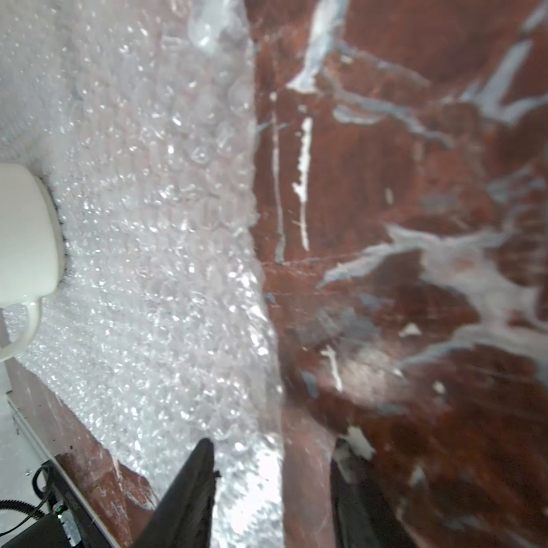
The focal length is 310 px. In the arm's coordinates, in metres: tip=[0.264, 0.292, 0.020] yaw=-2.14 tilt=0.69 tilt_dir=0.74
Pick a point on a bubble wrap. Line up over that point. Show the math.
Bubble wrap: pixel (151, 236)
Going straight down, the gripper lands at: (296, 425)
Error right in the picture ≈ -0.072 m
Error up in the picture ≈ 0.053 m
Picture right, in the arm's axes = (cos(yaw), sin(yaw)) = (cos(-2.14), sin(-2.14)) = (-0.539, -0.842)
Picture up, in the arm's axes = (-sin(yaw), cos(yaw)) = (0.842, -0.539)
Move = error right × picture right + error up × picture up = -0.072 × (-0.539, -0.842) + 0.053 × (0.842, -0.539) = (0.083, 0.032) m
Goal = tip + move = (0.264, 0.292) + (0.083, 0.032) = (0.347, 0.324) m
Distance to move = √(0.083² + 0.032²) = 0.089 m
Lined up already (within 0.02 m)? 0.089 ≥ 0.02, so no
